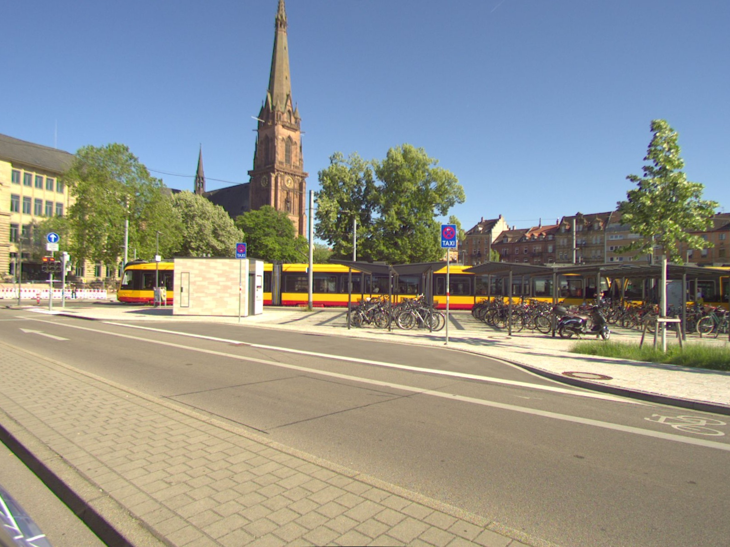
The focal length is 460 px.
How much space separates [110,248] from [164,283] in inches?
1347

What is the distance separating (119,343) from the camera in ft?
40.2

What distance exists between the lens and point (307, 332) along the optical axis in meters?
15.2

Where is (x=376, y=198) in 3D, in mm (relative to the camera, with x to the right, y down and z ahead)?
(1548, -9698, 60322)

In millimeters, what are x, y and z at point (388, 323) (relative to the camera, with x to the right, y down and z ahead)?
(864, 1803, 16718)

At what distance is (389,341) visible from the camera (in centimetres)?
1301

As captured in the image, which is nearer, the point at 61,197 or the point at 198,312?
the point at 198,312

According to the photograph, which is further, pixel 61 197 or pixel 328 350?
pixel 61 197

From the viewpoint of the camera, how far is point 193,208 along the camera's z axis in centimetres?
7224

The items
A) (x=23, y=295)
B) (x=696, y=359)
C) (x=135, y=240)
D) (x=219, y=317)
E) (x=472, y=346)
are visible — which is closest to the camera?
(x=696, y=359)

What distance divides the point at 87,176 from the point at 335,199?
33.7 metres

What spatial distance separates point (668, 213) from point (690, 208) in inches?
17.5

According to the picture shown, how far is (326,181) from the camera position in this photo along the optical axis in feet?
201

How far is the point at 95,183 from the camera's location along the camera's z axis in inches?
2362

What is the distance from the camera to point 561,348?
13.4 m

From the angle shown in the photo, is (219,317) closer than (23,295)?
Yes

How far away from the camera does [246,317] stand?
22.2 m

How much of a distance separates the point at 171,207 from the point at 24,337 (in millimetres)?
63476

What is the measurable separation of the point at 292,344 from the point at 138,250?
58744mm

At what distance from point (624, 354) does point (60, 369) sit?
39.1ft

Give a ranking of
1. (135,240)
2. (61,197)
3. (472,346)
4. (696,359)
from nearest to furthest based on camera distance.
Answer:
(696,359)
(472,346)
(135,240)
(61,197)

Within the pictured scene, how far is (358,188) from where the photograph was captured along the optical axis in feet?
225

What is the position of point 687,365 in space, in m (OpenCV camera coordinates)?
(7.05, 1.95, 10.03)
